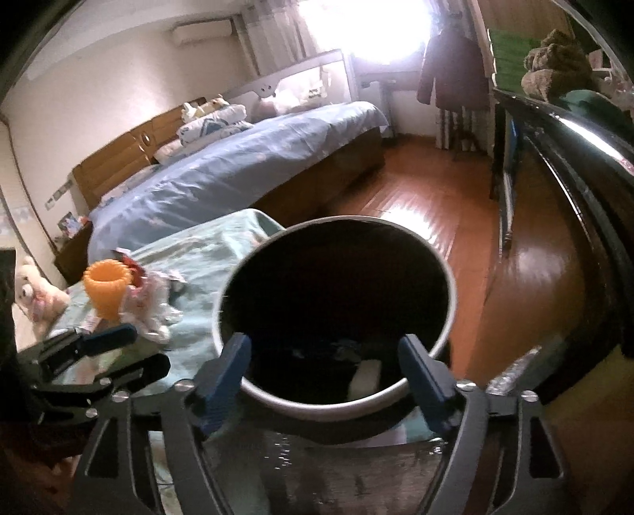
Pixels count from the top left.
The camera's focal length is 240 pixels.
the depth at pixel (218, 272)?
Its depth is about 28.7 cm.

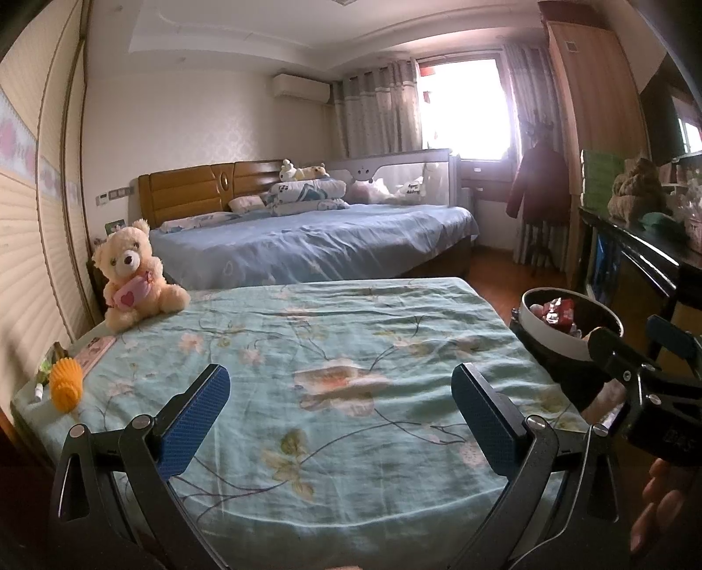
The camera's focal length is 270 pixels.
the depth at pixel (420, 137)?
Its depth is about 247.7 cm.

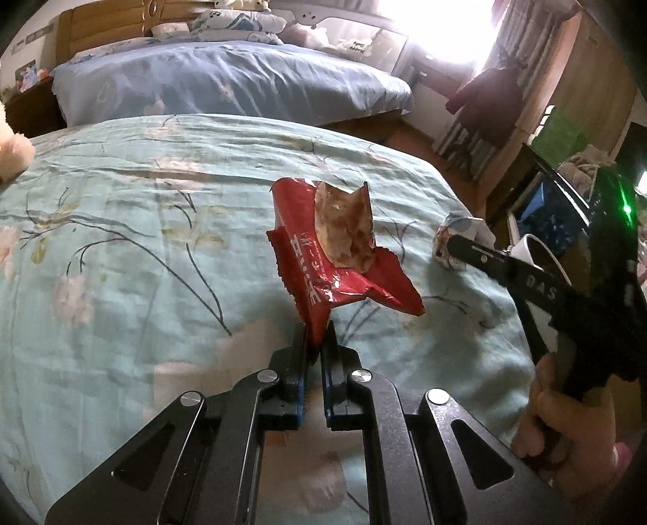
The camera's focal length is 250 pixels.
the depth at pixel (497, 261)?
Its depth is about 12.9 cm.

